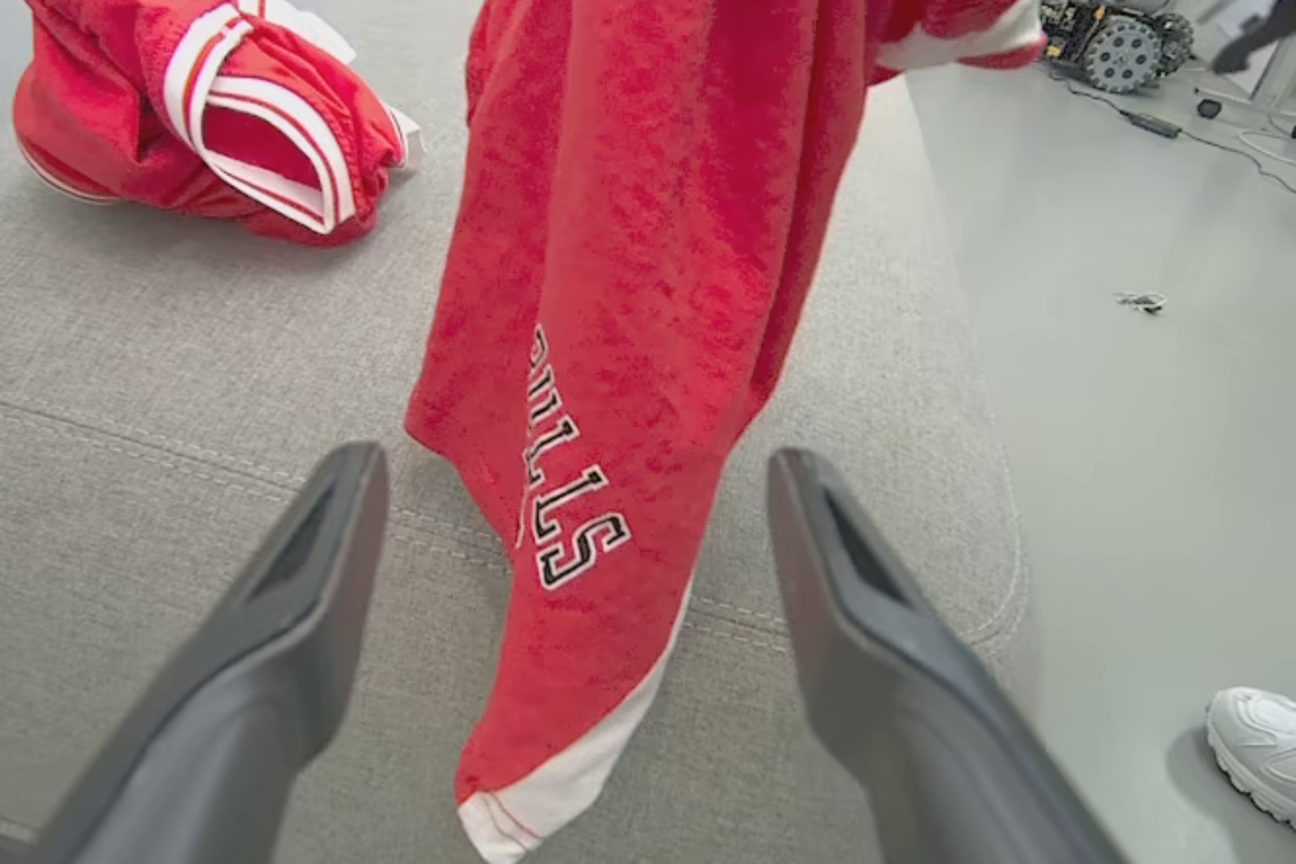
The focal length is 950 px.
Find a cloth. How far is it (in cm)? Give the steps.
Position in the image: (196, 108)
Opposite edges: (32, 59), (413, 142)
Size in pixels = sqrt((413 - 32)^2 + (142 - 59)^2) = 390 px
Actual size: about 14.3 cm
Depth = focal length * actual size / size in pixels = 950 * 14.3 / 390 = 34.8 cm
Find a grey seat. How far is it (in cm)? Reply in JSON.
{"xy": [30, 381], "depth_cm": 34.3}
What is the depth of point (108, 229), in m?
0.387
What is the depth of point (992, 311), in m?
1.366
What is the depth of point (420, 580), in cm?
32.4
